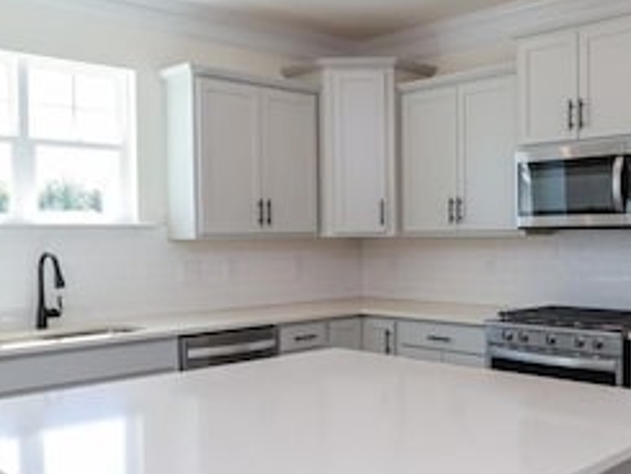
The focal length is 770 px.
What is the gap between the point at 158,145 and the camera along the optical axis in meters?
4.55

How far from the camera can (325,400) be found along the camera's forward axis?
2.12 m

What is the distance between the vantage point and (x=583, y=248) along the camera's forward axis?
4.24 meters

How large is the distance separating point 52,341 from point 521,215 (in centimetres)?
243

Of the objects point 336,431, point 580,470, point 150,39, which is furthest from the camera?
point 150,39

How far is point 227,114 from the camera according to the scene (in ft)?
14.8

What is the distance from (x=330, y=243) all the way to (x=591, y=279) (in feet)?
6.24

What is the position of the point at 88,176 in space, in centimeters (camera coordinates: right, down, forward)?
(-123, -33, 436)

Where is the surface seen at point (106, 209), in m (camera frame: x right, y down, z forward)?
(-1.15, -0.15, 4.43)

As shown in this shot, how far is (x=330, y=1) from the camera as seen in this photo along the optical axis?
450cm

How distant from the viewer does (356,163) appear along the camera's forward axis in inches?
193

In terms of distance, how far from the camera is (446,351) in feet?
13.9

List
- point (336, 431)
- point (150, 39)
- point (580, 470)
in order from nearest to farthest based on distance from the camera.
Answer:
1. point (580, 470)
2. point (336, 431)
3. point (150, 39)

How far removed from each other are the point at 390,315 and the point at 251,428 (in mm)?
2742

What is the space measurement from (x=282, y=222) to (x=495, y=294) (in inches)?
55.3

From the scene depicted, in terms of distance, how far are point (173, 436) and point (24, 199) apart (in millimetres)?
2665

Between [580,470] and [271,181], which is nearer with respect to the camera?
[580,470]

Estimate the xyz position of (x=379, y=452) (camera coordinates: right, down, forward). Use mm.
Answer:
(140, 453, 1595)

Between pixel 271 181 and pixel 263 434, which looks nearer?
pixel 263 434

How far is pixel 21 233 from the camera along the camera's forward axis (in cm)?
401

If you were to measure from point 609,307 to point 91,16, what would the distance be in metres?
3.23

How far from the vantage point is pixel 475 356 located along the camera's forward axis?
411 cm
